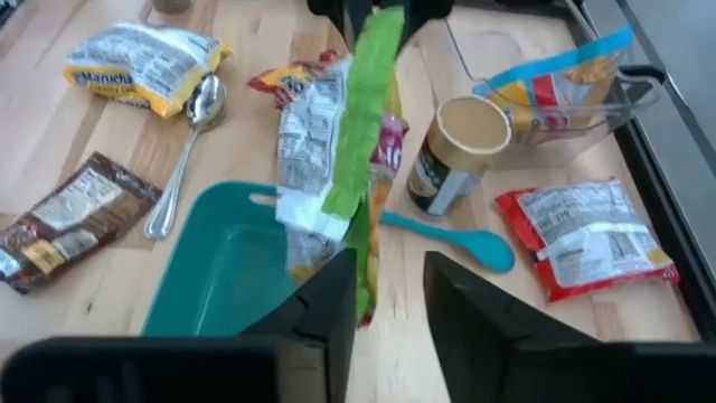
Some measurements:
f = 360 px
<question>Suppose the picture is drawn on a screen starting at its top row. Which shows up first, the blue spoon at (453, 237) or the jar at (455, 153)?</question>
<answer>the jar</answer>
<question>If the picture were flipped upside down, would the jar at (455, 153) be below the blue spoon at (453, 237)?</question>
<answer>yes</answer>
